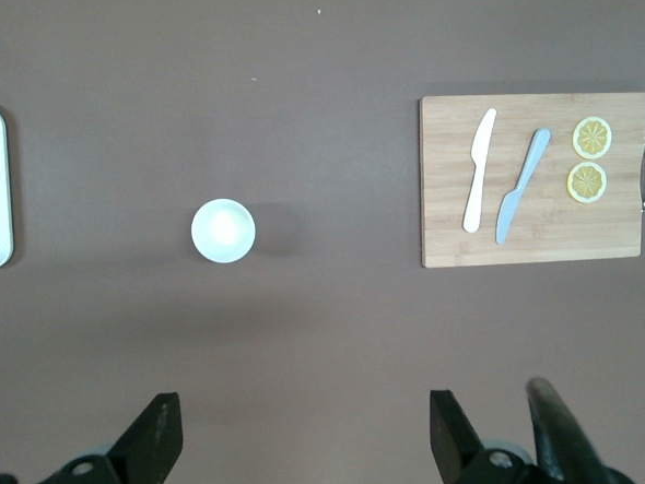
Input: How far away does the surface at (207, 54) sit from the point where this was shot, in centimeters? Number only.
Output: 56.6
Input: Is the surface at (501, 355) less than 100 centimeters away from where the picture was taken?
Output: yep
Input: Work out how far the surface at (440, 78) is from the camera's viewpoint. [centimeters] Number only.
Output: 58.5
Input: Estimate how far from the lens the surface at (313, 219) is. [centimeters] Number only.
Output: 59.7
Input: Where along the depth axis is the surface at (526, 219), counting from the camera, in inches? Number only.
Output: 23.5
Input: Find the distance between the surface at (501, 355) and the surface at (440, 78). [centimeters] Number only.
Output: 41.9
